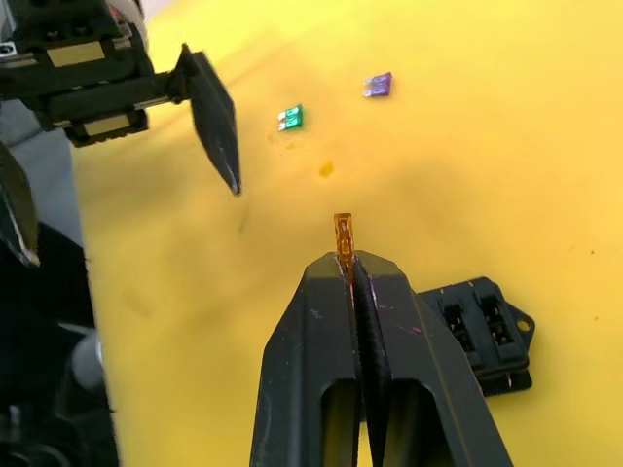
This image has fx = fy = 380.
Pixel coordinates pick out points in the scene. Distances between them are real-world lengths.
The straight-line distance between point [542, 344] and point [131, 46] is 8.7 inches.
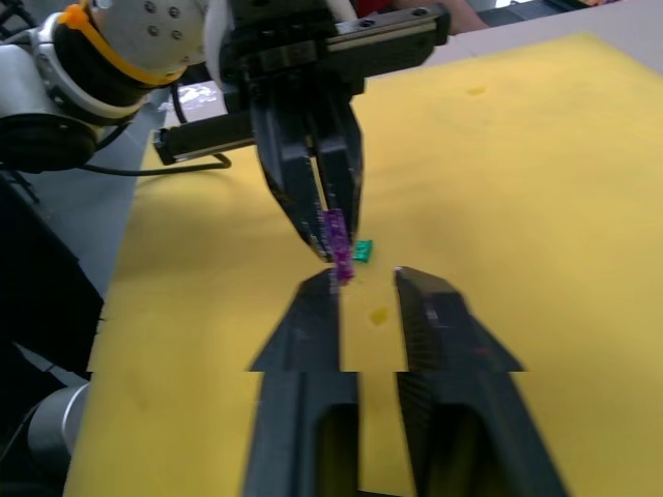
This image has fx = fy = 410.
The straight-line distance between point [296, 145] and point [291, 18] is 1.7 inches.
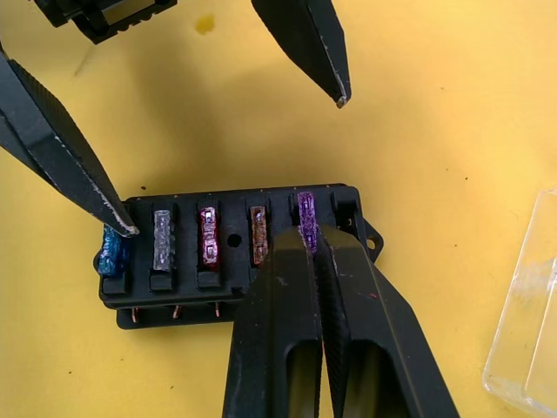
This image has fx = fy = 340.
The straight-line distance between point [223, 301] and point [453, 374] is 3.6 inches.
